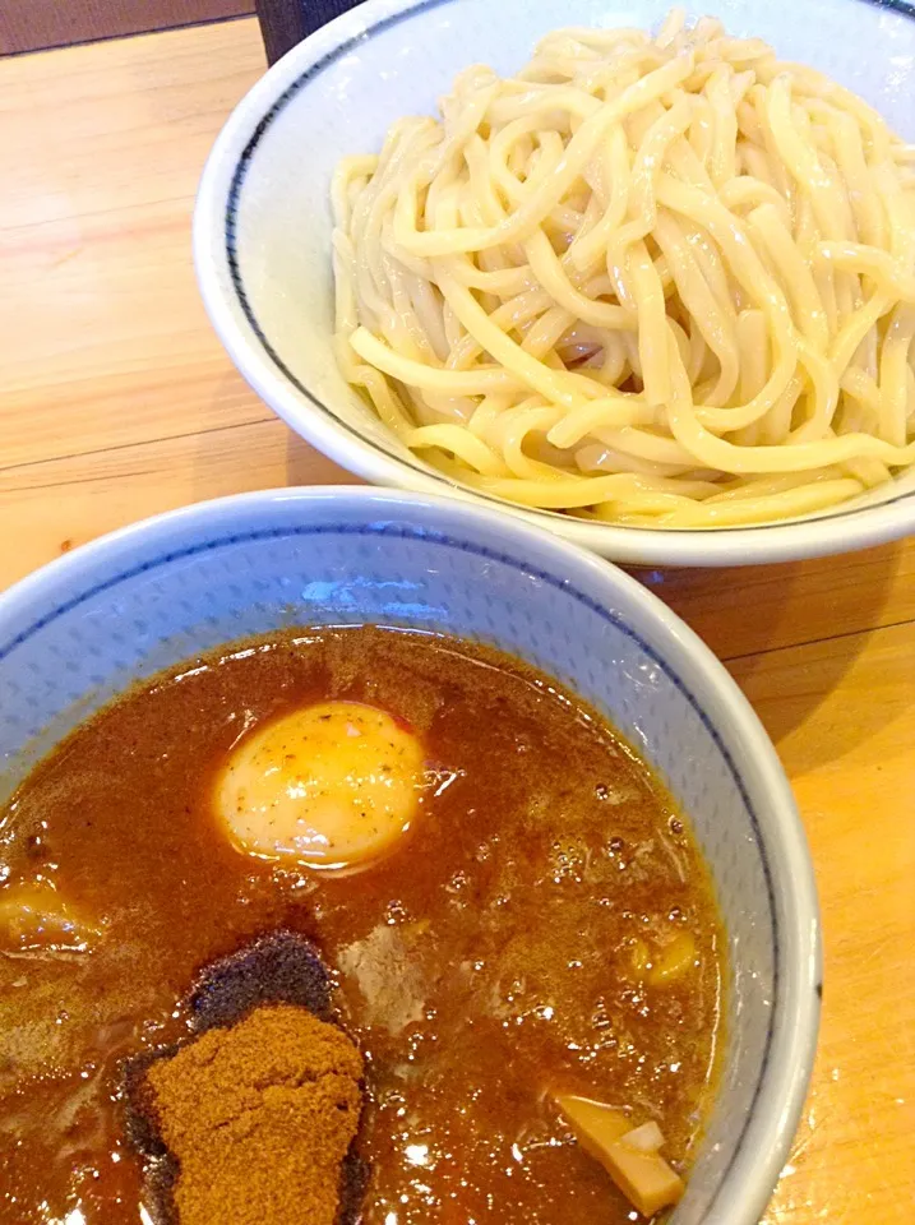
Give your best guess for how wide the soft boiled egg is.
Roughly 4.6 centimetres.
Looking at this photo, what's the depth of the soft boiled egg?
Around 30.5 centimetres.
